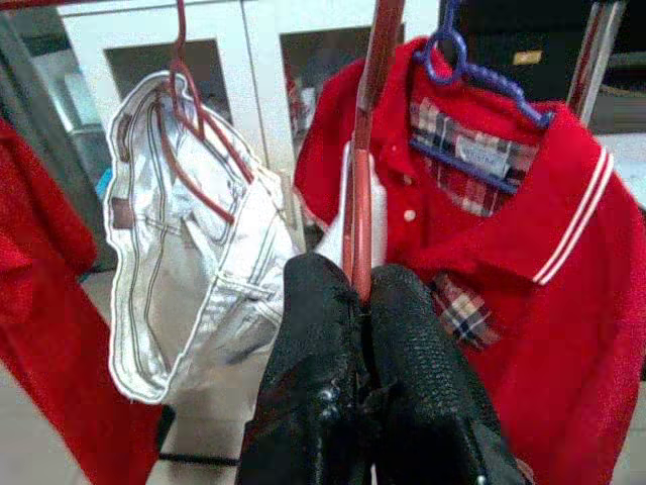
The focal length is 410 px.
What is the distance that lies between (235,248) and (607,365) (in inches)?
10.88

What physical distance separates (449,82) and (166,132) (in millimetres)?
302

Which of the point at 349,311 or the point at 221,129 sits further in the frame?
the point at 221,129

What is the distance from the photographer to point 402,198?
424mm

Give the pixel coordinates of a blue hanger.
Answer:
(474, 72)

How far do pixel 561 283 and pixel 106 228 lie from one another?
434mm

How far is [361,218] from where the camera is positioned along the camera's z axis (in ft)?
0.303

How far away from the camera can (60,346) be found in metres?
0.484

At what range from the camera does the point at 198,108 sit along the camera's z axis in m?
0.393

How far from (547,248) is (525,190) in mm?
44

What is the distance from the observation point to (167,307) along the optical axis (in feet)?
1.583

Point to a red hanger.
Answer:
[365, 151]

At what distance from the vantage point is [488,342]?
1.264 feet

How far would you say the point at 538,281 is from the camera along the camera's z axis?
0.986 feet

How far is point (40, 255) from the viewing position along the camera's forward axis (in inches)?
18.29

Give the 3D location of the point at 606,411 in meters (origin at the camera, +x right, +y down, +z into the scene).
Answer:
(0.197, 0.120, 0.284)

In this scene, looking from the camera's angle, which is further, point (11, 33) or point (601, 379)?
point (11, 33)

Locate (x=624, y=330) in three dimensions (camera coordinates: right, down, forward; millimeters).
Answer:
(196, 60, 265)

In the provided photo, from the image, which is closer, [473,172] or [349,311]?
[349,311]
